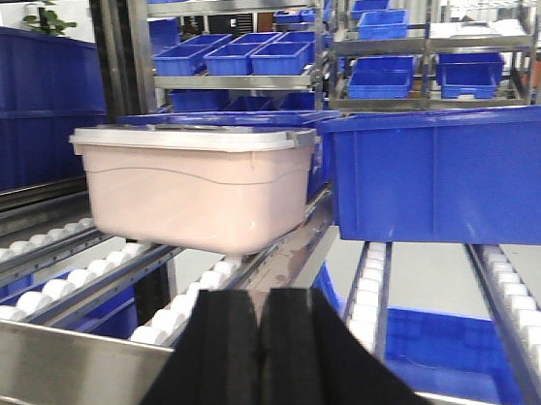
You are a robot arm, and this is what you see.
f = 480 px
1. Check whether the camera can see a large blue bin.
Yep
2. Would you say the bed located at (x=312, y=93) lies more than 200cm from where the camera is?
There isn't a bed in this view.
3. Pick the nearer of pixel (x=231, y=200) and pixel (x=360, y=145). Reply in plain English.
Pixel (x=231, y=200) is nearer.
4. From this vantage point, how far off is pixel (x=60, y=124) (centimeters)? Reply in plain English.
Looks like 91.3cm.
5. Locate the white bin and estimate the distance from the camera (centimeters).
(x=192, y=188), 58.2cm
